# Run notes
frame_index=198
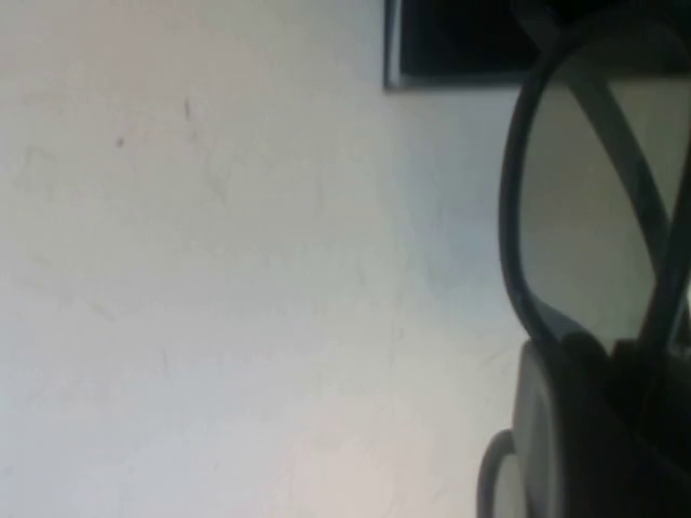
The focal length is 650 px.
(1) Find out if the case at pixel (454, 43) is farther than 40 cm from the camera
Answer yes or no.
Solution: No.
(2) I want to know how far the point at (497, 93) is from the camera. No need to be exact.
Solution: 22 cm.
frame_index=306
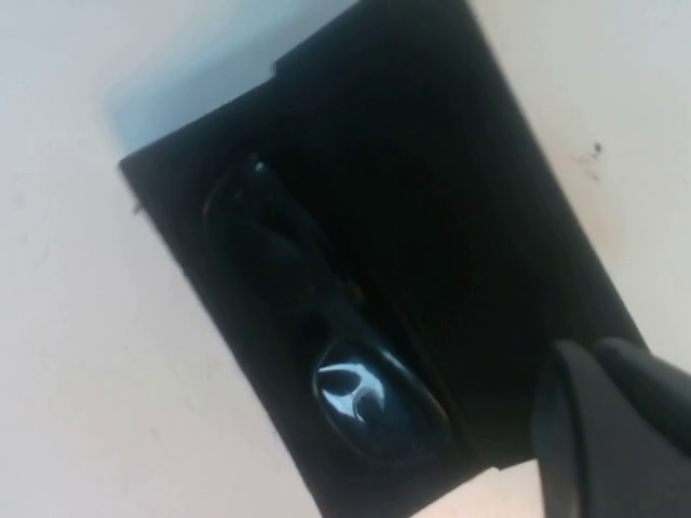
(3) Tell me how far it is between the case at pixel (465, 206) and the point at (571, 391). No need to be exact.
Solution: 16 cm.
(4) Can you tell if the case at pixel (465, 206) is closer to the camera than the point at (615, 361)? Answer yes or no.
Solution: No.
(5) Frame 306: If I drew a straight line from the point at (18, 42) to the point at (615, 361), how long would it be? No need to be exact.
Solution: 26 cm.
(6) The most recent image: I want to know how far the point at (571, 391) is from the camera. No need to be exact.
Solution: 10 cm.
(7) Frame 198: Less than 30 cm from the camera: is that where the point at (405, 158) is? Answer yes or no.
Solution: Yes.
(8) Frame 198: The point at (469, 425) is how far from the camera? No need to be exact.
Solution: 25 cm.
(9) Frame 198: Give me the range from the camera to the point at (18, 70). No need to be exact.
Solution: 22 cm.
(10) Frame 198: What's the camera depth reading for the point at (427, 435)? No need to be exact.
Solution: 25 cm.
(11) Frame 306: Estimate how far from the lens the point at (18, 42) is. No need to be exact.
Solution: 27 cm.
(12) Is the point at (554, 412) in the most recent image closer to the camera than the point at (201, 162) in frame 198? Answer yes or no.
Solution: Yes.
